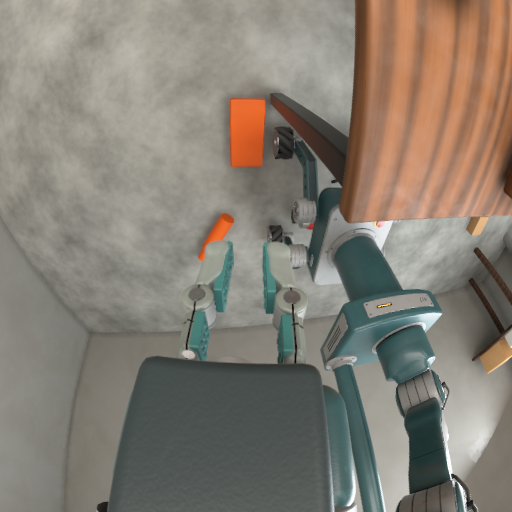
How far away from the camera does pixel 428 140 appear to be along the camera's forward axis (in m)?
0.25

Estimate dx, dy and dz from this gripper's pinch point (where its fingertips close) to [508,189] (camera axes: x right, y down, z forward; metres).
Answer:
(0.458, -0.125, 0.153)

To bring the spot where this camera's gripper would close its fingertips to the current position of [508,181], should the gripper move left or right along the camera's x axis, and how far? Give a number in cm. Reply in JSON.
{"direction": "right", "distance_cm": 45.6}

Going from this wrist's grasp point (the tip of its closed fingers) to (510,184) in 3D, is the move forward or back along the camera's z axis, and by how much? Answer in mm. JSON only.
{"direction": "forward", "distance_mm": 146}

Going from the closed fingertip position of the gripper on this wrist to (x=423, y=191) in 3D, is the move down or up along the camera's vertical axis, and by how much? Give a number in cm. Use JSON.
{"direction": "up", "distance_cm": 10.1}

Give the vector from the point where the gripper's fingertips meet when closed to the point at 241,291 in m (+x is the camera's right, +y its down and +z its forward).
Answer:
(-0.094, 0.236, 1.570)

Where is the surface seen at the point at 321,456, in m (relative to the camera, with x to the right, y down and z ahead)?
(0.009, 0.028, 0.026)

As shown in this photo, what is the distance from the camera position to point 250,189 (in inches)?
45.91

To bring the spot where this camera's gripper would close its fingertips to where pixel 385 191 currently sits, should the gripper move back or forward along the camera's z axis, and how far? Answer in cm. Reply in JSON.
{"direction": "forward", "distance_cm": 18.1}

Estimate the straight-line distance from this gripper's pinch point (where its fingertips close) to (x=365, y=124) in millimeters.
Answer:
233

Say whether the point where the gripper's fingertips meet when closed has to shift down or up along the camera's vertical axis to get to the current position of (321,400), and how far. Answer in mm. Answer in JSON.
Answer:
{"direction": "down", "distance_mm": 17}

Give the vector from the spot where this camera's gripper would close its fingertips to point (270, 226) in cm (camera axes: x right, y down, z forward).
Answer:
(7.8, -15.7, 115.3)

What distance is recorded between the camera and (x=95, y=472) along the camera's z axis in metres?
1.06

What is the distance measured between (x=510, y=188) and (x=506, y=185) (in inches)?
0.43

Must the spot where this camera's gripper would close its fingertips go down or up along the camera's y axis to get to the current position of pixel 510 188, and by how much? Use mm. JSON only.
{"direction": "up", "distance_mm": 126}

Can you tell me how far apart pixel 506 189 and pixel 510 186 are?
1.2cm

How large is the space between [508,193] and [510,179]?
0.087 feet

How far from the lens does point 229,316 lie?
1892mm

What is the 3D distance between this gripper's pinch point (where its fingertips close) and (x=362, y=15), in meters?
0.28

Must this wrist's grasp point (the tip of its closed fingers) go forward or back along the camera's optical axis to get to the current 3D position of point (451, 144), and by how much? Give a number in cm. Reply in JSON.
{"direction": "forward", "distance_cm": 12.9}
